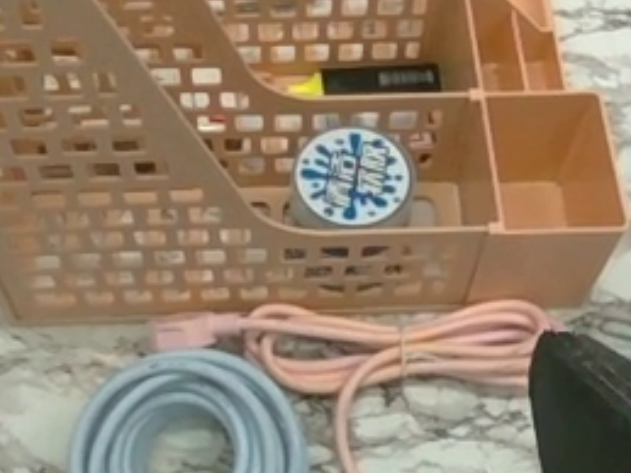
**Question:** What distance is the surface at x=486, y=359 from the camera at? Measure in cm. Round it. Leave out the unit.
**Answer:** 55

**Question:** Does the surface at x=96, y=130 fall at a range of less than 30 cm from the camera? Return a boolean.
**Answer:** False

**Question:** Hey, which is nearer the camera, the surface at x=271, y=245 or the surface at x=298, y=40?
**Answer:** surface at x=271, y=245

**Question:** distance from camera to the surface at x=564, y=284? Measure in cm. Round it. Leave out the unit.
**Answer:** 57

